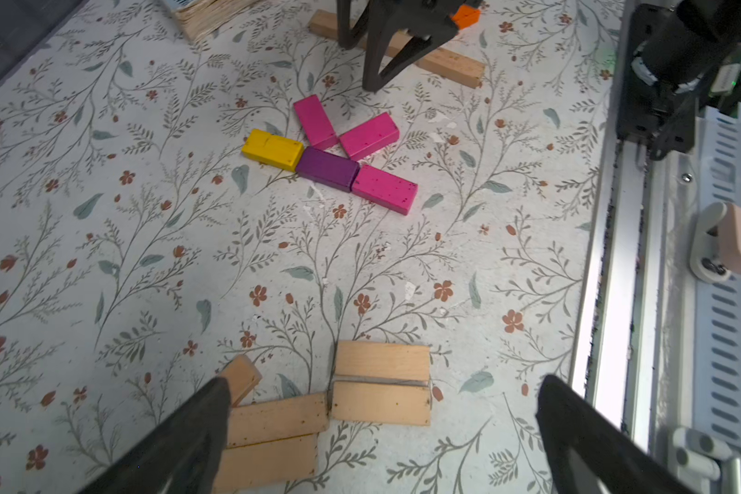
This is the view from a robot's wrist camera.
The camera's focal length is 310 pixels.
Query: How far into the scene is the plain tan block at (x=373, y=359), counting from the camera (cm)?
Result: Looks like 25.0 centimetres.
Query: Left of the end effector or right of it, where's the magenta block at (x=392, y=191)?
Result: It's right for the magenta block at (x=392, y=191).
Query: In the direction the fingers point, how far is the magenta block at (x=392, y=191) ahead of the jaws (cm)?
Result: 21.7 centimetres more.
Query: How far do I shift left or right to line up with the plain tan block at (x=373, y=359) (cm)?
Result: Just about 0.6 centimetres to the left.
